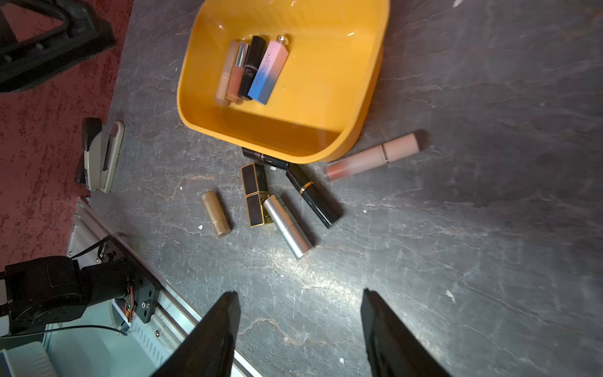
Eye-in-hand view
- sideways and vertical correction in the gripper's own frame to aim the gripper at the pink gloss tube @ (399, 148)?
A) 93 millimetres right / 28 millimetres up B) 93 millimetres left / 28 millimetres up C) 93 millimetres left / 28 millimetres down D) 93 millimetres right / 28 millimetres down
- A
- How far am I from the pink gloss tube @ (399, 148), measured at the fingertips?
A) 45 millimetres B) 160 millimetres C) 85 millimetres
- B
